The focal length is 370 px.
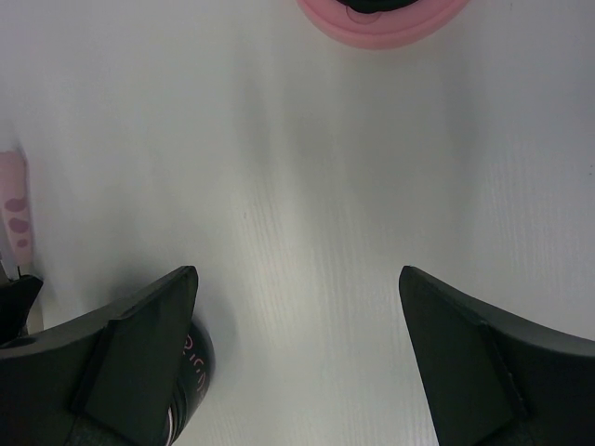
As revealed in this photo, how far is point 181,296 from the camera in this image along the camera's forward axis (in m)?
0.13

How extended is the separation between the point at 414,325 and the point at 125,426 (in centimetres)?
9.4

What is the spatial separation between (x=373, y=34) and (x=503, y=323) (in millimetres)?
179

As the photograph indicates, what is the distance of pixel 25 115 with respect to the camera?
11.62 inches

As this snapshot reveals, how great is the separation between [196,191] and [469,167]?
0.626 feet

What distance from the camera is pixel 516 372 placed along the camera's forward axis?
0.226ft

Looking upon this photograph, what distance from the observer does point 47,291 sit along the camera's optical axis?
336 millimetres

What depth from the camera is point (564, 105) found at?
0.21 meters

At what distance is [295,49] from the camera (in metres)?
0.23

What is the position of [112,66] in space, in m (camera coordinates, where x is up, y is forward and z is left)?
(0.119, 0.266, 0.139)

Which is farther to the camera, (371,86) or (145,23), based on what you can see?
(145,23)

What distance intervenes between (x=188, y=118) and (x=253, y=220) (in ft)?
0.29

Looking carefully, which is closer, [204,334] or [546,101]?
[546,101]

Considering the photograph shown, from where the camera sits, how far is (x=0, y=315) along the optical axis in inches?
11.55

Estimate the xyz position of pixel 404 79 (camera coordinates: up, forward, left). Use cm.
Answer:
(9.1, 22.3, -6.4)

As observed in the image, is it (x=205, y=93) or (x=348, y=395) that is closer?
(x=205, y=93)

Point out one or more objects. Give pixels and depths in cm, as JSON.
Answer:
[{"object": "pink lid", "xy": [383, 20], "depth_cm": 20.2}]

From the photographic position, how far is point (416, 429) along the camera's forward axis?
0.28 meters
